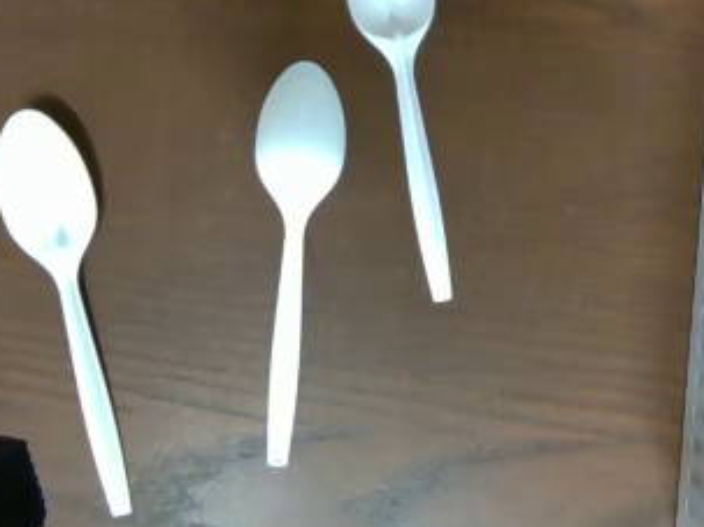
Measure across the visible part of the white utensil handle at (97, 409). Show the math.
Actual span: about 9.9 cm
Opposite edges: (68, 278), (120, 514)
Apparent span = sqrt((120 - 68)^2 + (514 - 278)^2) = 242 px
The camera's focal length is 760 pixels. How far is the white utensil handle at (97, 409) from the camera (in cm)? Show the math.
Distance from the camera = focal length * actual span / apparent span = 760 * 9.9 / 242 = 31.1 cm
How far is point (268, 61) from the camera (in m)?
0.321
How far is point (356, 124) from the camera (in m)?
0.322
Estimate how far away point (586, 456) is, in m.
0.323
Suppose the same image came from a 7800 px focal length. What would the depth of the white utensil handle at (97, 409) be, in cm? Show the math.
Distance from the camera = focal length * actual span / apparent span = 7800 * 9.9 / 242 = 319.1 cm
